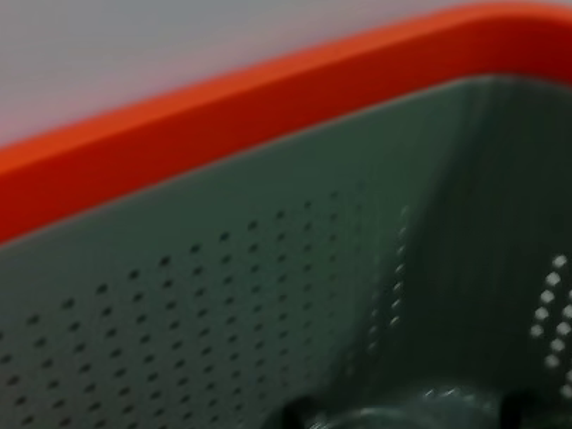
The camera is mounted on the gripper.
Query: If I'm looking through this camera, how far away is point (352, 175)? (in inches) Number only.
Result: 11.1
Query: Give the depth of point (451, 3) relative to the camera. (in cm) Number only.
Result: 28.9
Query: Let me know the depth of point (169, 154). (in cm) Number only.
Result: 23.5
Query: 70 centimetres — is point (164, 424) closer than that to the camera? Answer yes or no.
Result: Yes
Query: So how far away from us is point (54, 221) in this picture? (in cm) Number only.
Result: 22.7
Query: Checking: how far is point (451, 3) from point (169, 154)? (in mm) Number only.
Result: 117
